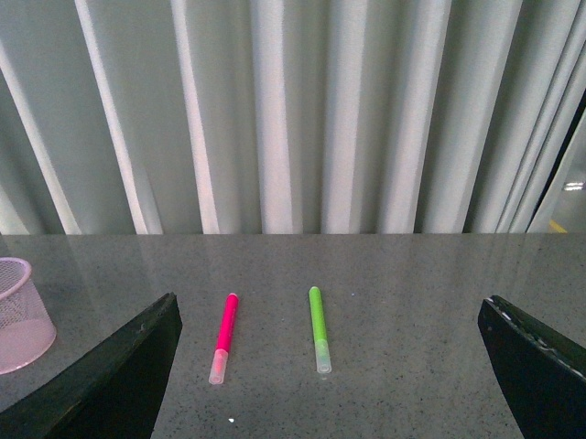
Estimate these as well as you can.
In gripper coordinates, the vertical delta from the gripper's pointing axis to the lime-green marker is twenty-six centimetres down.
With respect to the gripper tips, the lateral displacement of the pink pen is nine centimetres left.
The approach-axis offset between the TCP and the lime-green marker is twenty-three centimetres.
Along where the gripper points, the separation between its tips and the pink pen is twenty-five centimetres.
